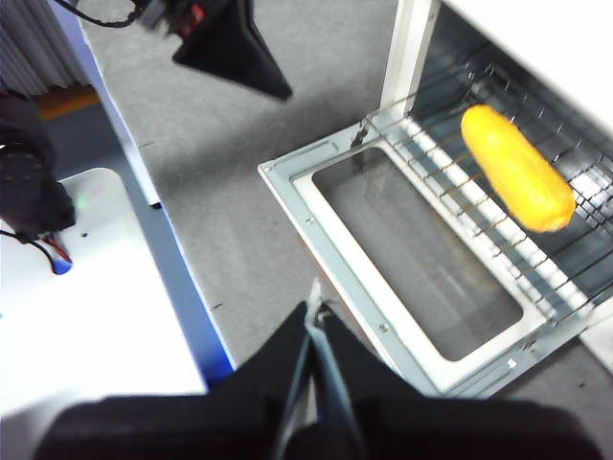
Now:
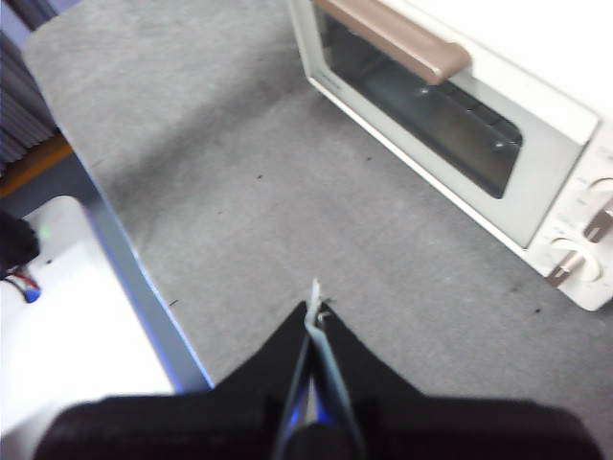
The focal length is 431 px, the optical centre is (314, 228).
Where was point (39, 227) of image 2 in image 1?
[77, 196]
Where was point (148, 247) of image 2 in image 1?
[195, 243]
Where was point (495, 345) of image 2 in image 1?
hidden
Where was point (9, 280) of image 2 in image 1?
[38, 245]
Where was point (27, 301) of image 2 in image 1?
[54, 272]
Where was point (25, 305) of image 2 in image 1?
[52, 275]
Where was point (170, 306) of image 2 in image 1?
[215, 308]
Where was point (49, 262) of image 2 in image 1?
[84, 235]
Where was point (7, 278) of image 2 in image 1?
[36, 242]
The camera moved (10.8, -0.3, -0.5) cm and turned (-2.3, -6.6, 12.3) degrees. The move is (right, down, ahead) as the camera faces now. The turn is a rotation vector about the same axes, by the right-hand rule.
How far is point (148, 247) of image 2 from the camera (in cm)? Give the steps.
In image 1: (195, 243)
Lens distortion: small
Corrected for the turn = (195, 243) rotated by (2.3, 6.6, -12.3) degrees = (251, 245)
Parallax in x = 251 − 148 = 103 px
Pixels from centre = 251 − 314 = -63 px
Depth = (focal length × move right − pixels from centre × move ahead) / parallax = (431 × 10.8 − (-63) × (-0.5)) / 103 = (4654.8 − 31.5) / 103 = 4623.3 / 103 = 44.9 cm
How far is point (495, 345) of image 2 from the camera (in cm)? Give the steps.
In image 1: hidden, so can't triangulate
Depth by eye ≈ 35.5 cm
